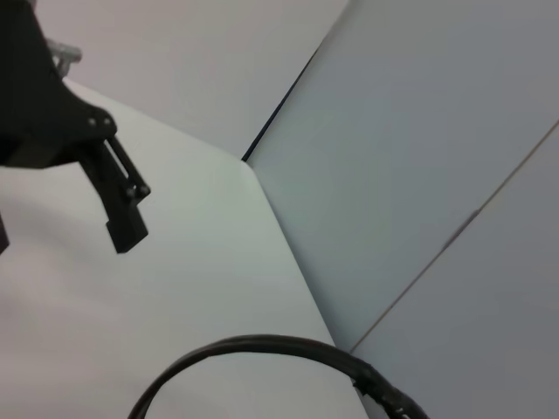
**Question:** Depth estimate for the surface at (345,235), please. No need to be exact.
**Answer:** 62 cm

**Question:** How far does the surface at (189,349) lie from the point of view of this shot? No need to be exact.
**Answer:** 42 cm

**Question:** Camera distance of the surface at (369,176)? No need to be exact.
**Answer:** 62 cm

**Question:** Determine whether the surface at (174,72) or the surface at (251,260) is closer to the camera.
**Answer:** the surface at (251,260)

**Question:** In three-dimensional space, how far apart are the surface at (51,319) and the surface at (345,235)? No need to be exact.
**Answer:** 35 cm

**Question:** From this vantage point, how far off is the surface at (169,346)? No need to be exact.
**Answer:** 41 cm

